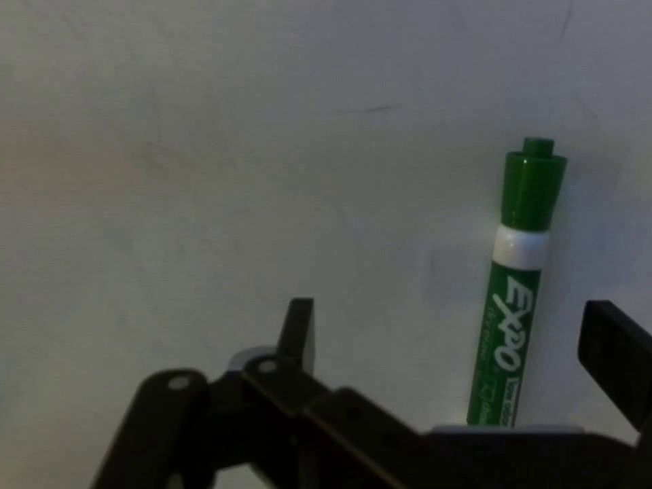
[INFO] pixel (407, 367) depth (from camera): 190 mm
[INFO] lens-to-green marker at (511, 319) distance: 160 mm
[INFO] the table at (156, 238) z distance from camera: 183 mm
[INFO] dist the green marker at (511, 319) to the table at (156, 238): 127 mm
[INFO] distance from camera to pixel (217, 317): 190 mm
